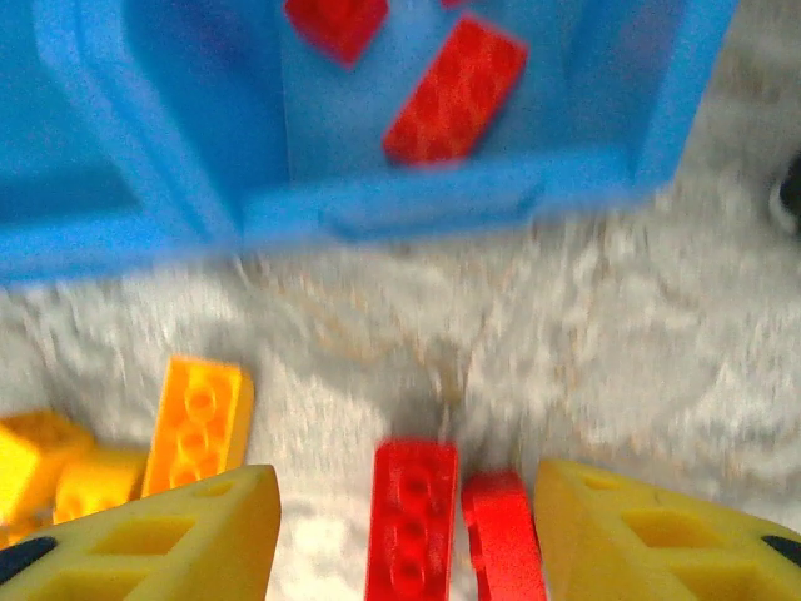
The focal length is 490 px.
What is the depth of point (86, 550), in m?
0.06
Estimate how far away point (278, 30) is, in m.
0.23
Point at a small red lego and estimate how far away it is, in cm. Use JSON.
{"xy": [416, 470], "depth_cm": 18.6}
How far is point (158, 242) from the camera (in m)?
0.17
